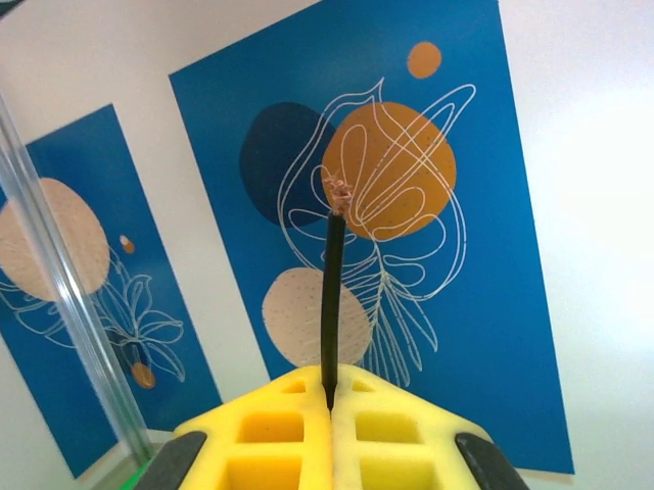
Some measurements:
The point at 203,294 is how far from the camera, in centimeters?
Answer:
About 65.8 centimeters
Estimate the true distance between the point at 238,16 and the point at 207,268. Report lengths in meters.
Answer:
About 0.359 meters
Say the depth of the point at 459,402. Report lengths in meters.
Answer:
About 0.525 meters
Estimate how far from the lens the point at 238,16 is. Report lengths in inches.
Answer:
About 19.1 inches
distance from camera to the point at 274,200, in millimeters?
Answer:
About 546 millimeters
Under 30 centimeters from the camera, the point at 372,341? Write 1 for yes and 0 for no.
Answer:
0
